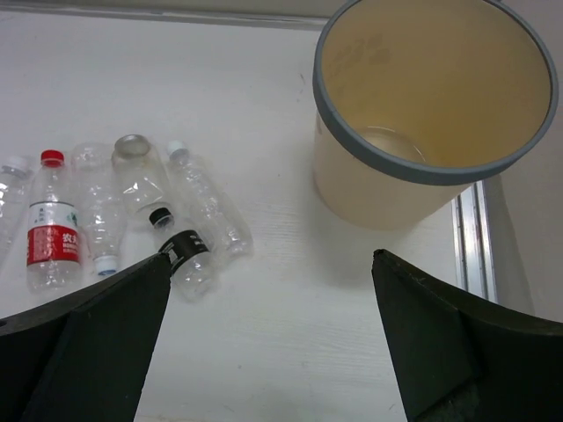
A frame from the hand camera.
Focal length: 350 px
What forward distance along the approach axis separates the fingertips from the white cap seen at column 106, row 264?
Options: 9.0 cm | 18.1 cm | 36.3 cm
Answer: 18.1 cm
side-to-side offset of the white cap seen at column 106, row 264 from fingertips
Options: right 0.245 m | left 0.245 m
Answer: left 0.245 m
